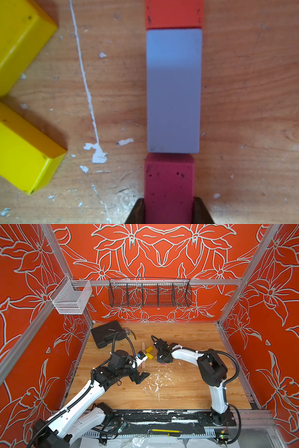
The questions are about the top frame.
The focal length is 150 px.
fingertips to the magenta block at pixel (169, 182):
23 mm
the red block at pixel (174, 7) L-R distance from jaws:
right 2 mm
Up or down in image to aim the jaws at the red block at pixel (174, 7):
up
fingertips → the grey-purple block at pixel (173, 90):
67 mm
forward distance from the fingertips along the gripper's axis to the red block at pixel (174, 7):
28 mm
